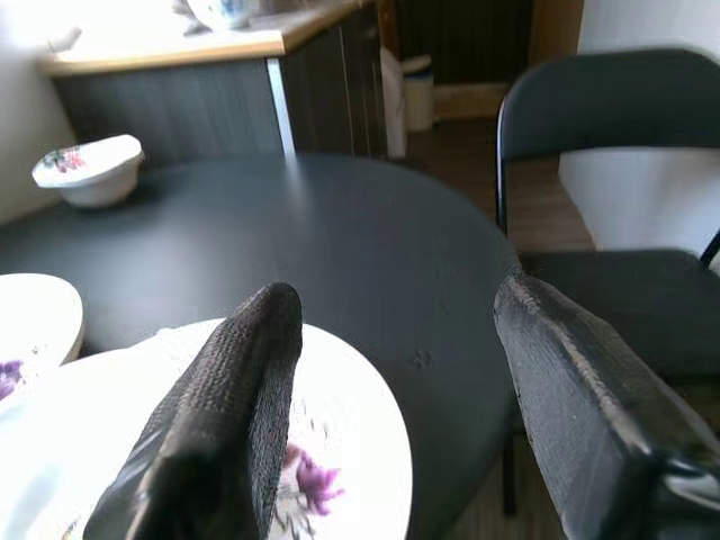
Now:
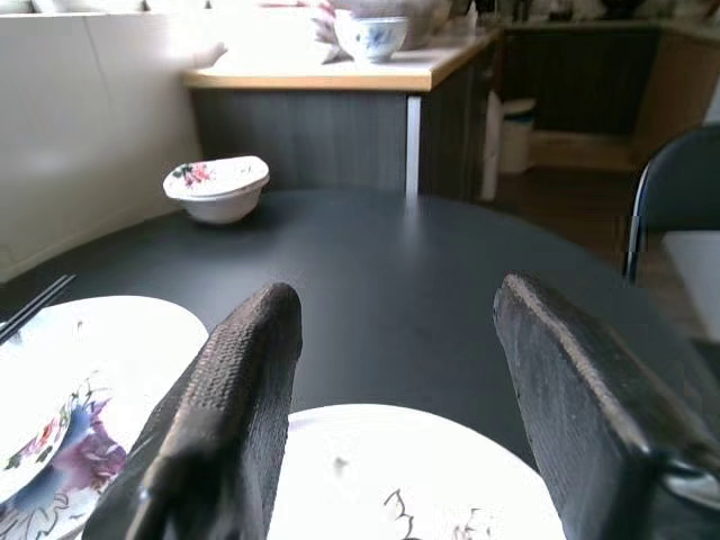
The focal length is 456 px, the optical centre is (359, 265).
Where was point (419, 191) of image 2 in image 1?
[297, 153]
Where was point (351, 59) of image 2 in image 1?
[210, 29]
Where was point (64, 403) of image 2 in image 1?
out of view
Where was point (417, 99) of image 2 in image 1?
[276, 63]
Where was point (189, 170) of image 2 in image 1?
[61, 157]
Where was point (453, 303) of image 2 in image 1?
[309, 239]
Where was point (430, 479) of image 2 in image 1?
hidden
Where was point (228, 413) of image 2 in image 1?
on the gripper
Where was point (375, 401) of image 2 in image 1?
hidden
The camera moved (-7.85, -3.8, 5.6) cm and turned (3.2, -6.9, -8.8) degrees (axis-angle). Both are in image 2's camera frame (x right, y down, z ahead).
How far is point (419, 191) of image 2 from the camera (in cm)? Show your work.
Match in image 1: (297, 153)
Lens distortion: small
Corrected for the turn = (297, 153) rotated by (-3.2, 6.9, 8.8) degrees = (368, 176)
Shift in x = 368 - 419 = -51 px
Pixels from centre = 368 - 359 = 9 px
Depth = (focal length * move right - pixels from centre * move ahead) / shift = (456 * (-7.85) - 9 * 5.6) / (-51) = (-3579.6 - 50.4) / (-51) = -3630 / (-51) = 71.2 cm
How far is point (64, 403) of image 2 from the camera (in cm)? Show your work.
Match in image 1: out of view, so can't triangulate
Depth ≈ 27.0 cm
